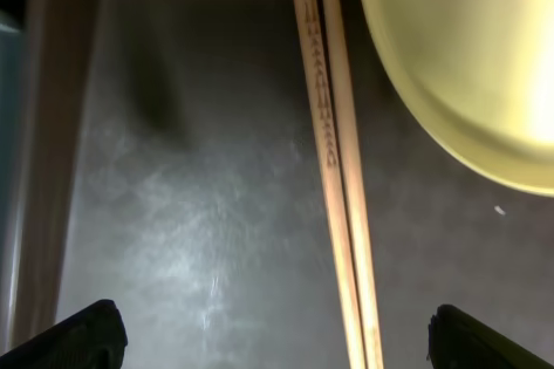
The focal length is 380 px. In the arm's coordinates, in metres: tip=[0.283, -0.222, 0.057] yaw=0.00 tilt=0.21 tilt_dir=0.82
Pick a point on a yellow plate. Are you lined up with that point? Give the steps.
Yellow plate: at (514, 52)
Where the gripper would land: (253, 226)
Offset right in the picture ≈ 0.099 m
Offset up in the picture ≈ 0.068 m
Picture right, in the arm's axes = (cos(yaw), sin(yaw)) = (cos(0.00), sin(0.00)) = (1.000, 0.000)
Picture up, in the arm's axes = (-sin(yaw), cos(yaw)) = (0.000, 1.000)
Move = offset right × picture right + offset up × picture up = 0.099 × (1.000, 0.000) + 0.068 × (0.000, 1.000) = (0.099, 0.068) m
Target = tip + move = (0.283, -0.222) + (0.099, 0.068) = (0.382, -0.154) m
Length of the move = √(0.099² + 0.068²) = 0.120 m
Lined up (within 0.02 m)? 0.120 ≥ 0.02, so no
